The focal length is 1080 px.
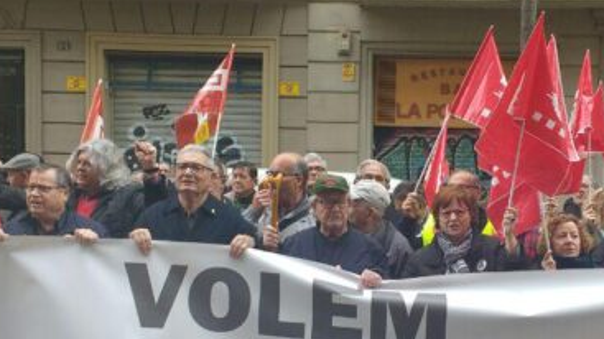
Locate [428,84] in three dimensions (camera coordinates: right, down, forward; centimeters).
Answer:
(199, -133, 1688)

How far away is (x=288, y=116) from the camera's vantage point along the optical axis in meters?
17.0

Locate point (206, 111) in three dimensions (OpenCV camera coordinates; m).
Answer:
(-0.81, -0.49, 9.26)

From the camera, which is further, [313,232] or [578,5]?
[578,5]

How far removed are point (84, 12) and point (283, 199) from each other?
10933 mm

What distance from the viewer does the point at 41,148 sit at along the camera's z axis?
1715 centimetres

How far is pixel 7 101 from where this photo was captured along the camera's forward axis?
17.4 meters

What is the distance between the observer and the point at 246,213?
8.04 meters

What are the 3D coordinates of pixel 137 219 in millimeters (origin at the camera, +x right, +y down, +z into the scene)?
(-953, 294, 6326)

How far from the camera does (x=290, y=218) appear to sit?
679 centimetres

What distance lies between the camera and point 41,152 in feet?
56.2

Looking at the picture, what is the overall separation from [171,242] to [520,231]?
1.82 meters

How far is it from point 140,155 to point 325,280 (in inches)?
101

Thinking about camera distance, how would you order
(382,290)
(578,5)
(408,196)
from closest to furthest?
(382,290), (408,196), (578,5)

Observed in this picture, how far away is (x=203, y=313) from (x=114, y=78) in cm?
1269

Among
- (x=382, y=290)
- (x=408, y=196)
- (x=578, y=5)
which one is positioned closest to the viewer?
(x=382, y=290)

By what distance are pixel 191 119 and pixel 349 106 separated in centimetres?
771

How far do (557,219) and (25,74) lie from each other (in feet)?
42.3

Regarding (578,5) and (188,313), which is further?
(578,5)

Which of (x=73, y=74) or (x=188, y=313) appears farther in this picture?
(x=73, y=74)

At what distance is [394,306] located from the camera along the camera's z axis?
499 cm

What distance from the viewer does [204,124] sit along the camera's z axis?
363 inches

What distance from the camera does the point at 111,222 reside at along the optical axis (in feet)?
21.4
